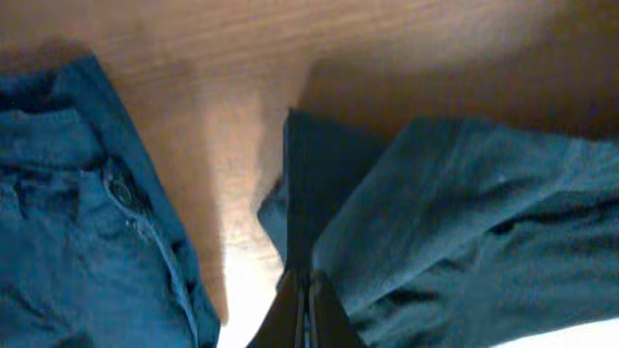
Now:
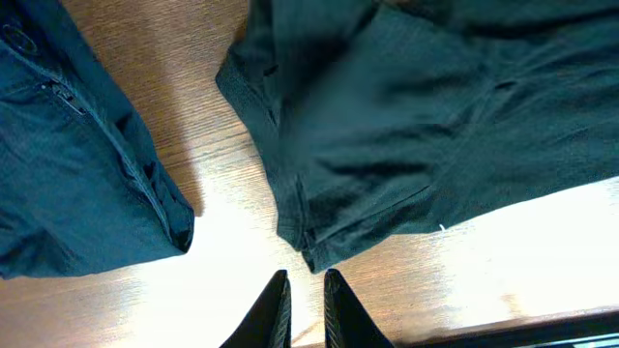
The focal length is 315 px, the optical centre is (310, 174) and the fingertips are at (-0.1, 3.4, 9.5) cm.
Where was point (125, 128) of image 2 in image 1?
[178, 250]
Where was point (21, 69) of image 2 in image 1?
[118, 211]
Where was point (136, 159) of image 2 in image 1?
[183, 279]
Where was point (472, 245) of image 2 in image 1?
out of view
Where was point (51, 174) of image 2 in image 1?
[112, 292]
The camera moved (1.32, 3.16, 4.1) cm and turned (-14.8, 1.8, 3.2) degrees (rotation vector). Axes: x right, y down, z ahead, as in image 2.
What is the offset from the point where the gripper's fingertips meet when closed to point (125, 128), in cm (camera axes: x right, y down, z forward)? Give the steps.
In image 1: (178, 250)
Lens distortion: small
Corrected for the turn = (178, 250) rotated by (14.8, -1.8, -3.2) degrees = (173, 175)
Shift in x = 173 − 125 = 48 px
Pixels from centre = 173 − 310 = -137 px
Depth = (focal length × move right − pixels from centre × move ahead) ÷ shift = (315 × 1.32 − (-137) × 4.1) ÷ 48 = (415.8 − (-561.7)) ÷ 48 = 977.5 ÷ 48 = 20.4 cm
Right of the camera ≈ -12.1 cm
Down from the camera ≈ -3.1 cm
Offset = (right, down, depth) − fingertips = (-12.1, -3.1, 20.4) − (-0.1, 3.4, 9.5) = (-12.0, -6.5, 10.9) cm
Between the fingers? no
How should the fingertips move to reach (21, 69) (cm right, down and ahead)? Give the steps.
In image 1: (118, 211)
Lens distortion: small
Corrected for the turn = (118, 211) rotated by (14.8, -1.8, -3.2) degrees = (105, 140)
Shift in x = 105 − 21 = 84 px
Pixels from centre = 105 − 310 = -205 px
Depth = (focal length × move right − pixels from centre × move ahead) ÷ shift = (315 × 1.32 − (-205) × 4.1) ÷ 84 = (415.8 − (-840.5)) ÷ 84 = 1256.3 ÷ 84 = 15.0 cm
Right of the camera ≈ -13.9 cm
Down from the camera ≈ -5.1 cm
Offset = (right, down, depth) − fingertips = (-13.9, -5.1, 15.0) − (-0.1, 3.4, 9.5) = (-13.8, -8.5, 5.5) cm
Between the fingers? no
